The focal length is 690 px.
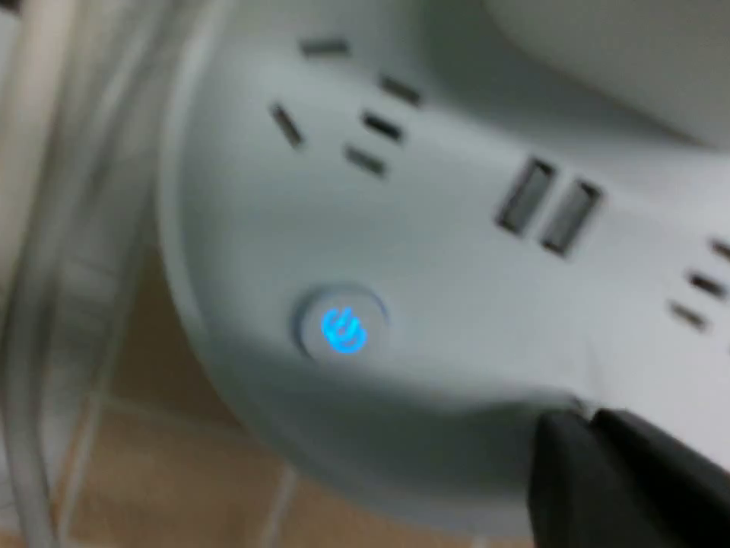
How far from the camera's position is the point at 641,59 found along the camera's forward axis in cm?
8.8

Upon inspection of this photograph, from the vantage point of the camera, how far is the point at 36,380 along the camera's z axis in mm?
145

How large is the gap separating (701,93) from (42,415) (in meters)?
0.140

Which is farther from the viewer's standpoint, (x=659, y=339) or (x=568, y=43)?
(x=659, y=339)

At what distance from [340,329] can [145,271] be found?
0.051 meters

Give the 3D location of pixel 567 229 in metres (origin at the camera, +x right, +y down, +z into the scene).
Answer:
(0.034, -0.007, 0.117)

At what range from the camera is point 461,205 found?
116 millimetres

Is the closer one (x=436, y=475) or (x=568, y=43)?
(x=568, y=43)

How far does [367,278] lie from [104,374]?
0.069 metres

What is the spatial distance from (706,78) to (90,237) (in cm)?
11.4

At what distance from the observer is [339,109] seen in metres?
0.112

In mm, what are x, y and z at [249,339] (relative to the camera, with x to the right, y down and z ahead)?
(-20, 12, 120)

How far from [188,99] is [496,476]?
0.086 meters

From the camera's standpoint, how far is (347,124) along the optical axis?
0.368ft

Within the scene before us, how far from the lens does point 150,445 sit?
15.4 centimetres

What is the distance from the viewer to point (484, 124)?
4.45 inches

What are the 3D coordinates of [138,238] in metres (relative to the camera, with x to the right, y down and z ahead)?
(-0.047, -0.007, 0.142)

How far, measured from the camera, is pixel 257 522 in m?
0.160

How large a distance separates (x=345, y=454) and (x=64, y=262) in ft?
0.229

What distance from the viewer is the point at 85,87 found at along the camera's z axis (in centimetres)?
12.7
